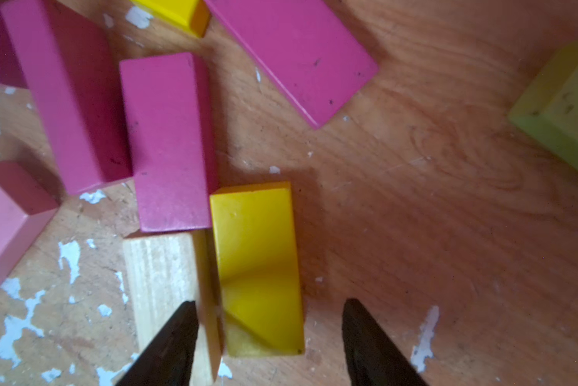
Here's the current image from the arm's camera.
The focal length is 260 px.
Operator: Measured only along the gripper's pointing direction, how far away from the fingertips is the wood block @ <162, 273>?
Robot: Roughly 1.3 centimeters
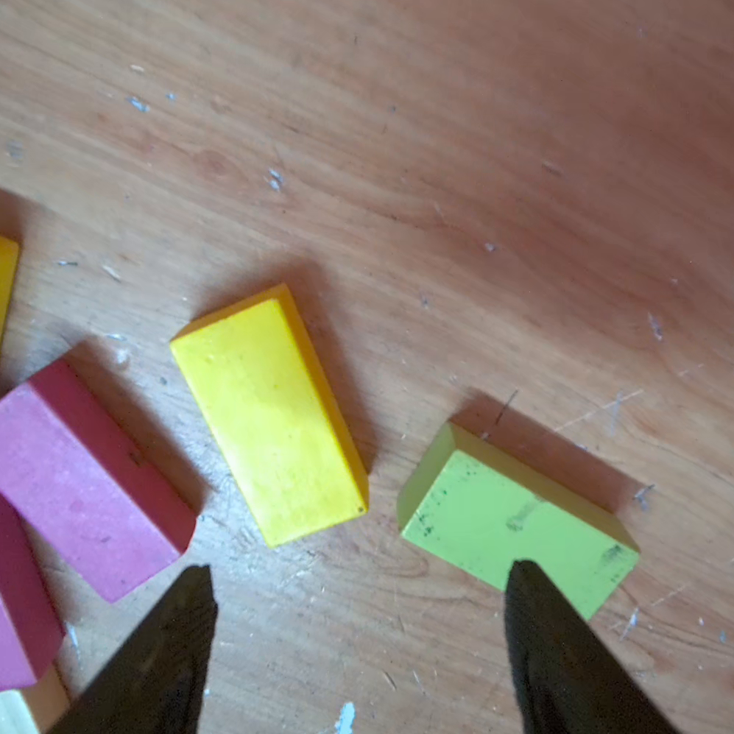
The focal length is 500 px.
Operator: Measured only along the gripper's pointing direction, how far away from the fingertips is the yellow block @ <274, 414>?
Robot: Roughly 4.1 centimeters
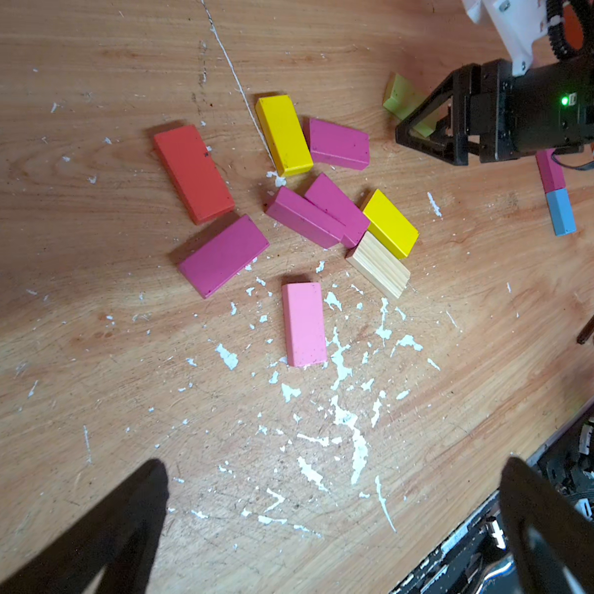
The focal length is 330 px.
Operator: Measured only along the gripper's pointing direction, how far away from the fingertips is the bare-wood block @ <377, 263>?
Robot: Roughly 21.0 centimeters
